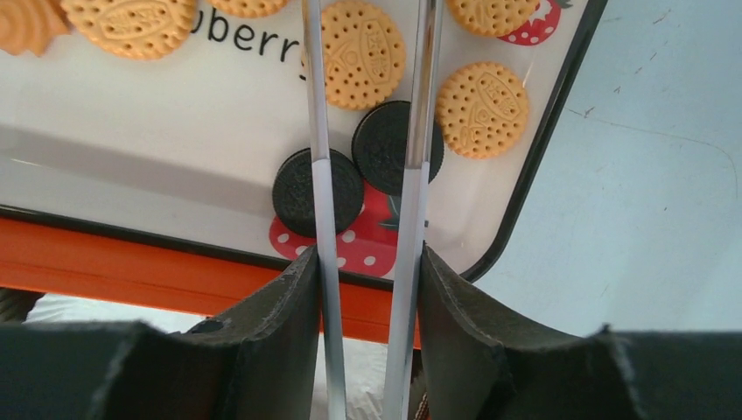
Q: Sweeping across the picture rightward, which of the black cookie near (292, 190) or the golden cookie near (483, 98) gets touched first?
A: the black cookie
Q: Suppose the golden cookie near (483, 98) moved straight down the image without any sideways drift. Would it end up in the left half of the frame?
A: no
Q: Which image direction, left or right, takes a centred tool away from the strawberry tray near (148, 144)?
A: right
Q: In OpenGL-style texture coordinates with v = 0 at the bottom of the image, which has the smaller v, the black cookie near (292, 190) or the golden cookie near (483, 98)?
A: the black cookie
